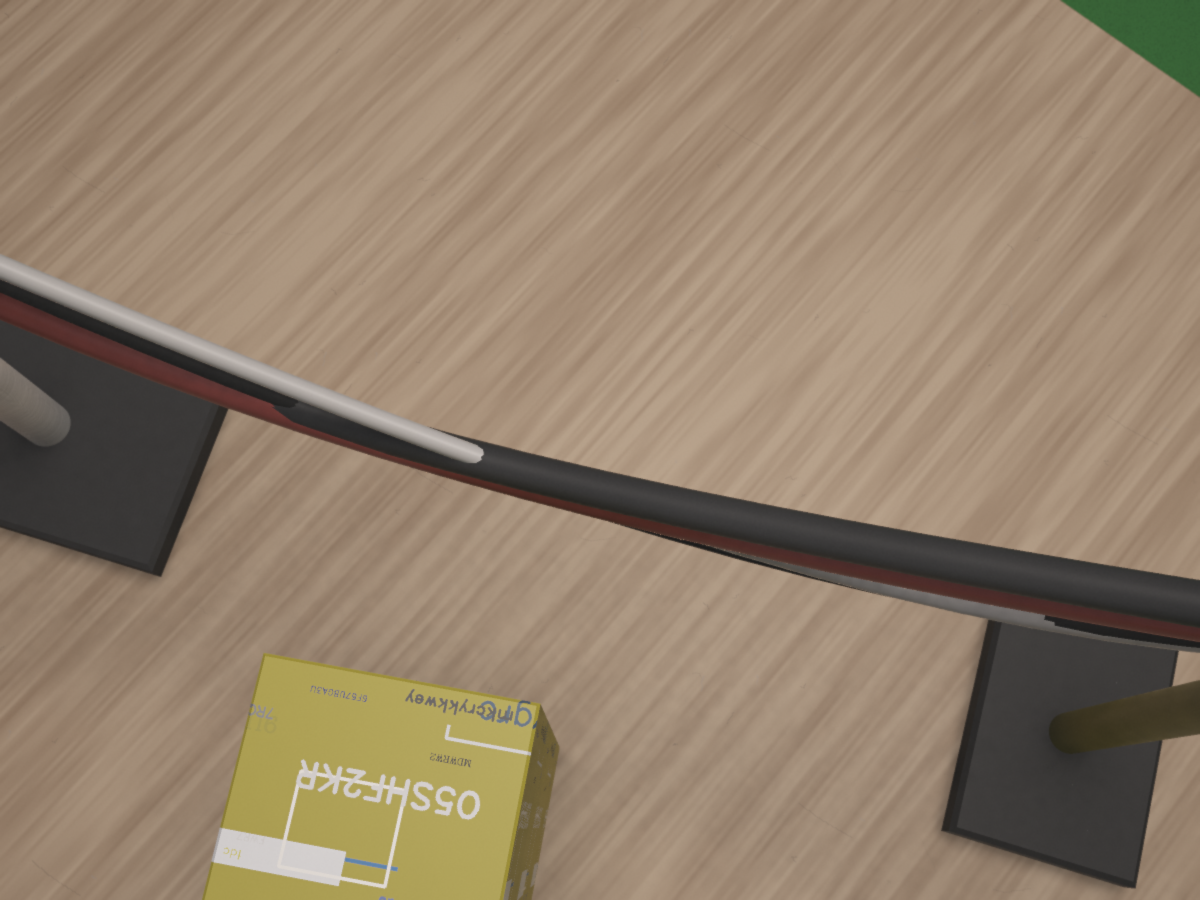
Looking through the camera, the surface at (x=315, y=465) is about 53.0 centimeters away.
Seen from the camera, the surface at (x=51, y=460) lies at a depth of 51.4 centimeters.
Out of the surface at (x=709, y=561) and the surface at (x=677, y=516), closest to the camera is the surface at (x=677, y=516).
